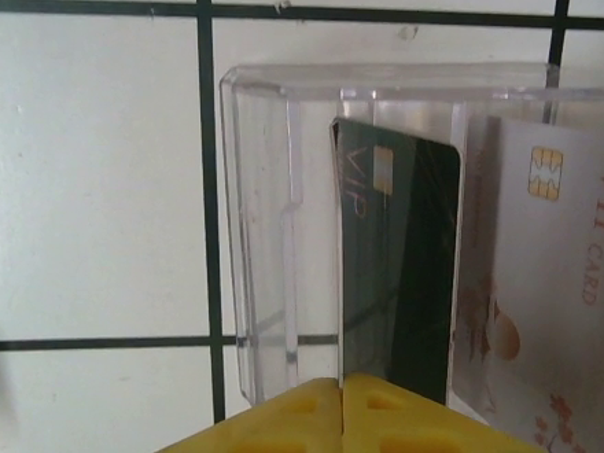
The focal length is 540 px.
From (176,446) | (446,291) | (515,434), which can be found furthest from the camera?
(515,434)

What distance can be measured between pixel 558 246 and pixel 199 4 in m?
0.109

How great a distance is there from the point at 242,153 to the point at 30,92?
59 mm

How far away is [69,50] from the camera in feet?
0.478

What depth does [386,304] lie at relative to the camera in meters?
0.130

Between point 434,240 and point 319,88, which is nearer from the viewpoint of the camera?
point 434,240

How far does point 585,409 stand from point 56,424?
0.159m

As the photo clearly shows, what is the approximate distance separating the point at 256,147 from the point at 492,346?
8.5 centimetres

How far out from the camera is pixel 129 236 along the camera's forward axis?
164mm

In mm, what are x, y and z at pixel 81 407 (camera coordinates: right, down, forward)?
(-72, 59, 182)

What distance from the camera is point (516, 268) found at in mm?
132

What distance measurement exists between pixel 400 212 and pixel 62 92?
3.83 inches

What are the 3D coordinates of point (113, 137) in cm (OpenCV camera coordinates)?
(-5.3, -2.5, 15.4)

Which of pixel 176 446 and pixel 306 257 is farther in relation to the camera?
pixel 306 257

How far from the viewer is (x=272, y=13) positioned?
0.475ft

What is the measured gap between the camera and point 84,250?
164 mm

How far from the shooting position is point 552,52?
151 mm

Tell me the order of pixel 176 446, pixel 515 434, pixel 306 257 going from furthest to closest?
pixel 306 257, pixel 515 434, pixel 176 446

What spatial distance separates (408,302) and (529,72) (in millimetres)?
80

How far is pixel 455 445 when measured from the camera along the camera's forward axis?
69 mm

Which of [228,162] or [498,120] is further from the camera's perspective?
[228,162]

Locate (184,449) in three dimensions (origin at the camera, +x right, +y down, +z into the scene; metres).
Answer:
(-0.014, 0.027, 0.068)

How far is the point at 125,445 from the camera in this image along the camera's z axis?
187mm
